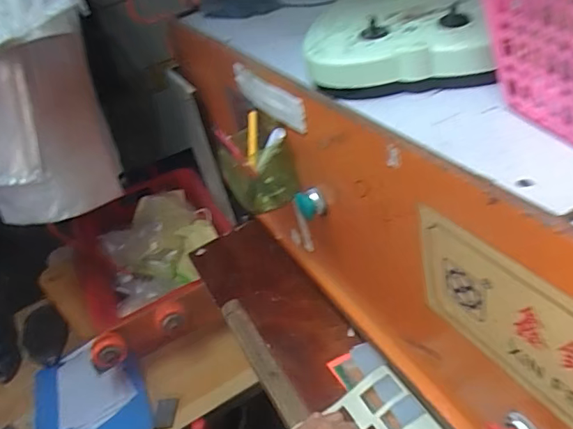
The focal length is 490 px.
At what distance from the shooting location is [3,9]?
538 millimetres

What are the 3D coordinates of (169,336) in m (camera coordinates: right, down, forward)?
(-0.269, 0.282, 1.142)

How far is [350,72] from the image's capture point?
1.568 feet

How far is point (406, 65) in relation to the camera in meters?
0.459

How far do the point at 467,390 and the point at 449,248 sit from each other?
0.297 meters

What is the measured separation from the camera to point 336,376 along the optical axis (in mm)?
702

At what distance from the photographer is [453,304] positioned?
422mm

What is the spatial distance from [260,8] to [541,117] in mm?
572

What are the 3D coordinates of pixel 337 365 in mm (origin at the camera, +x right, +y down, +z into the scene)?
(73, 217, 713)

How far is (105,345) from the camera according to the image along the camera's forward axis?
910 millimetres

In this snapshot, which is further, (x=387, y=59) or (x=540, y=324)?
(x=387, y=59)

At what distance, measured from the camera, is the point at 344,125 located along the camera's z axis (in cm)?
46.8

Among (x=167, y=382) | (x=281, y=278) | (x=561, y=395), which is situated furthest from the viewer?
(x=167, y=382)

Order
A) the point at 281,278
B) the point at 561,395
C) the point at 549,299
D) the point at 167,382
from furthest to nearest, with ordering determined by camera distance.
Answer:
the point at 167,382 → the point at 281,278 → the point at 561,395 → the point at 549,299

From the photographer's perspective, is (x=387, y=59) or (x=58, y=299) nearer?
(x=387, y=59)

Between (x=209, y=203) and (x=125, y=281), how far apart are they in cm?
30.2

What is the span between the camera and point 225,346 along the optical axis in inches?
43.05

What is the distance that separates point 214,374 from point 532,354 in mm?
792

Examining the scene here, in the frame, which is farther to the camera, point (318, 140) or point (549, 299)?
point (318, 140)

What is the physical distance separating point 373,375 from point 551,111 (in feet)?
1.361

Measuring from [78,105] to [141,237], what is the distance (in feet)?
1.418

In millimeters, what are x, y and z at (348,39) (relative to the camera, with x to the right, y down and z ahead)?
(63, -179, 504)

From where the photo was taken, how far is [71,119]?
32.58 inches
